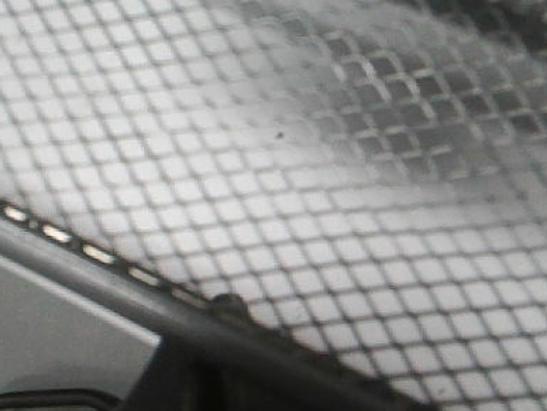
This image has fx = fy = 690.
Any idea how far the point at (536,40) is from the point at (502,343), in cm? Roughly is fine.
about 7 centimetres
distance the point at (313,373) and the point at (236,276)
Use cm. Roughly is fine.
about 3 centimetres
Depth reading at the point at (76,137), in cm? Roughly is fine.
about 16 centimetres
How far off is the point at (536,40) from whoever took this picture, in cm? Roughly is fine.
about 16 centimetres
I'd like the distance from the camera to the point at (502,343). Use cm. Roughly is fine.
about 16 centimetres
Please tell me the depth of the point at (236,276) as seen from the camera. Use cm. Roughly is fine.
about 16 centimetres
